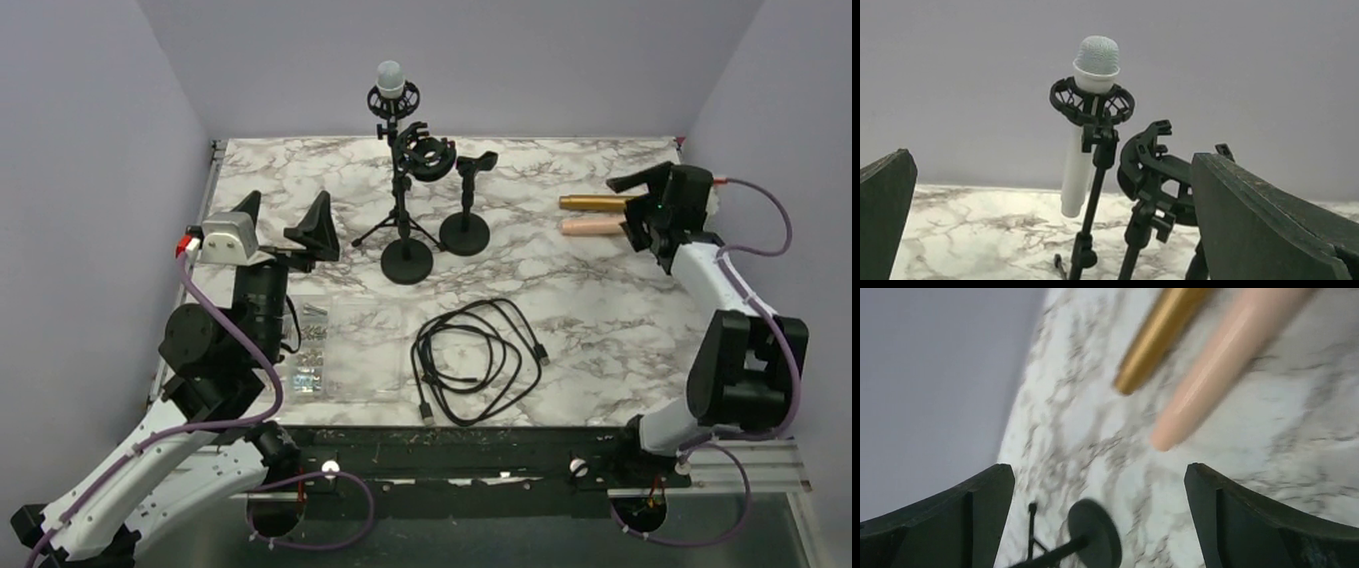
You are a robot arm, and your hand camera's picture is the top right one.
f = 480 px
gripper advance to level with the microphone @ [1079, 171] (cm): 22
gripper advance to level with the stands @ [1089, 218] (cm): 15
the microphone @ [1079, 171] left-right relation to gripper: right
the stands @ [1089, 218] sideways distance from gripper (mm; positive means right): +20
